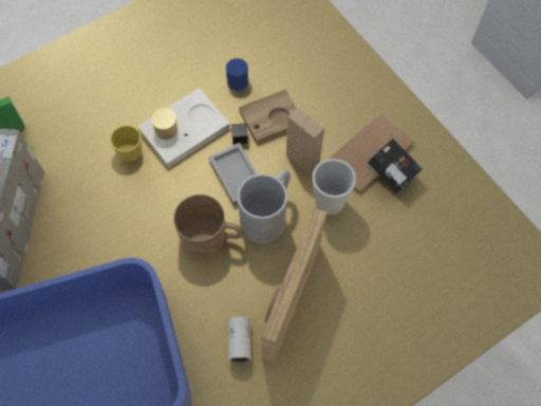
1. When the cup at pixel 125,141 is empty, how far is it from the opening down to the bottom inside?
about 3.5 centimeters
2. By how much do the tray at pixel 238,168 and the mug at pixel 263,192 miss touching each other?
about 1.1 centimeters
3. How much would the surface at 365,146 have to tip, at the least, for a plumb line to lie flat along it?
about 90°
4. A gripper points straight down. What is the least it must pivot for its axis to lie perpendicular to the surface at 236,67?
about 0°
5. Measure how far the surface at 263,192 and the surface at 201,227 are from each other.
about 11.7 centimeters
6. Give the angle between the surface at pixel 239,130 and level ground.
about 1°
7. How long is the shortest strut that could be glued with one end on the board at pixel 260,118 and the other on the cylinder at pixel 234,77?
about 3.7 centimeters
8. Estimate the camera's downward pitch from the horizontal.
about 64°
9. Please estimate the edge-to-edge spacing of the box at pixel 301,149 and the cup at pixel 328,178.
about 2.6 centimeters
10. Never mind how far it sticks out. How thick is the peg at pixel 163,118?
about 4.1 centimeters
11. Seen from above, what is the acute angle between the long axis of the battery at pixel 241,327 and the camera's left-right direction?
about 88°
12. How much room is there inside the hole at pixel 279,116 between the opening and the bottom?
about 0.9 centimeters
